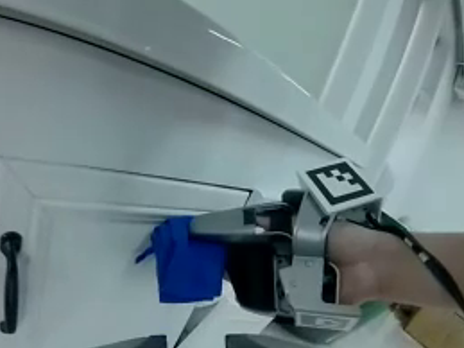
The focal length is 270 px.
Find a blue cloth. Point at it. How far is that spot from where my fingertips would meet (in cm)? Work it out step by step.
Where the fingertips would meet: pixel (219, 329), depth ≈ 11.0 cm
Blue cloth: pixel (189, 268), depth ≈ 27.3 cm
Ahead = object depth - fingertip depth = 27.3 - 11.0 = 16.3 cm
Right of the fingertips ≈ -2.0 cm
Down from the fingertips ≈ 1.1 cm
Straight-line distance = √(ahead² + right² + down²) = √(16.3² + (-2.0)² + 1.1²) = 16.5 cm
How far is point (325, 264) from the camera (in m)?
0.23
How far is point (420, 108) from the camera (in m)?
2.38
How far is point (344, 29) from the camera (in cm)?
131.3
